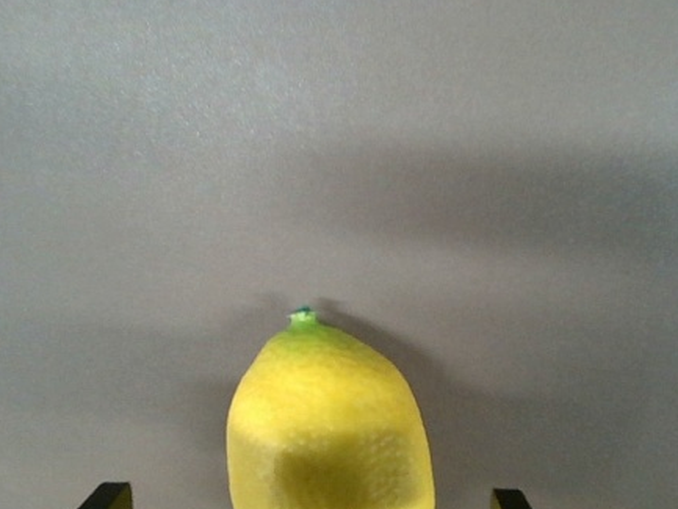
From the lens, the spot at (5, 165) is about 0.213 m away.
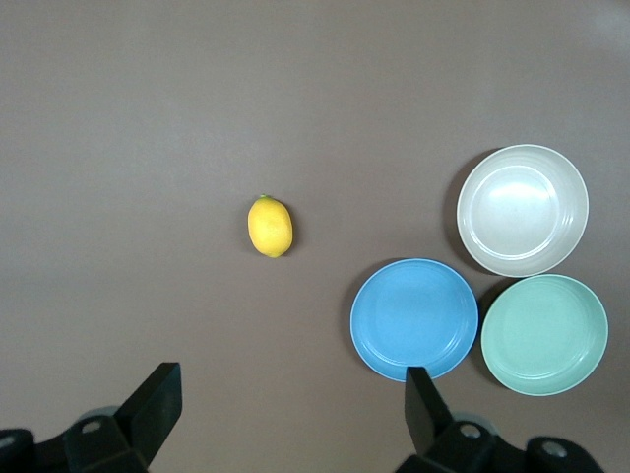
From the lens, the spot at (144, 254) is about 0.597 m away.
